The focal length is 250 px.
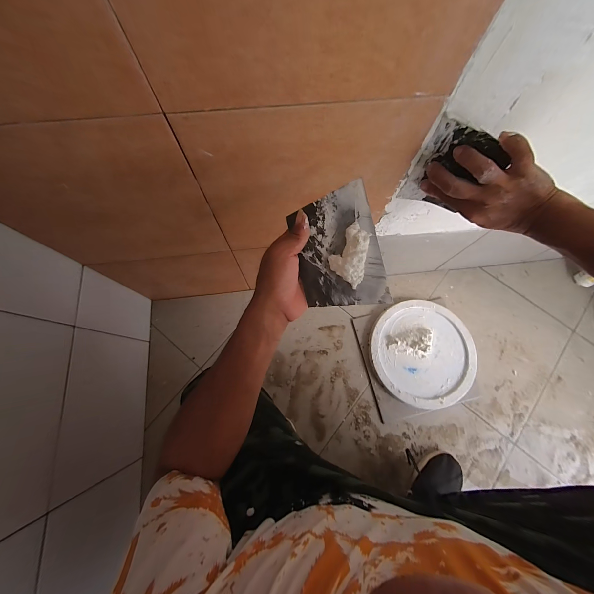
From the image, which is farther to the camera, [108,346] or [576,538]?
[108,346]

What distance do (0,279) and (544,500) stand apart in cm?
86.7

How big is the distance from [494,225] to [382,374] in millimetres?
488

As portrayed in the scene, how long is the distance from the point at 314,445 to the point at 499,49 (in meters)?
0.79

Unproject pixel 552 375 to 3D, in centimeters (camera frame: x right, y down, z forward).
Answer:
(77.0, 23.7, 76.0)

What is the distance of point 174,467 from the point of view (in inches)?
11.47

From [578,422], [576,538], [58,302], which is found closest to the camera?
[576,538]

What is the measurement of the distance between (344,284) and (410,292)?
0.60m

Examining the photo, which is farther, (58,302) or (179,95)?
(58,302)

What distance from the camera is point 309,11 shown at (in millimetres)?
187

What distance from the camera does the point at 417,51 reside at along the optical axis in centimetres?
22.0

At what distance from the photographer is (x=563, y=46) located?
23.2cm

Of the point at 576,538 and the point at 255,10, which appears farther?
the point at 576,538

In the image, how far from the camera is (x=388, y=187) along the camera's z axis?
0.40m

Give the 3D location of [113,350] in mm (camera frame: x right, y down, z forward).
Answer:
(-434, 127, 596)

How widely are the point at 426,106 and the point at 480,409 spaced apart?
79.7cm

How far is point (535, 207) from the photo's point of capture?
31.0cm

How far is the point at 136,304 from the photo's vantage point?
0.69 metres

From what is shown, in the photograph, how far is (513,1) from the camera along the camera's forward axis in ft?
0.64

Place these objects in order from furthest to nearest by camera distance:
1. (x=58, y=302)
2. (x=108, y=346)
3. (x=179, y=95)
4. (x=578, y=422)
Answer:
(x=578, y=422)
(x=108, y=346)
(x=58, y=302)
(x=179, y=95)

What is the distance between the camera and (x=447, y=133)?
0.30 m

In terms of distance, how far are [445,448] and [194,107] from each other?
904mm

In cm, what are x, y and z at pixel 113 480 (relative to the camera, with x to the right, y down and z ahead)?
(-39.9, 39.9, 54.8)
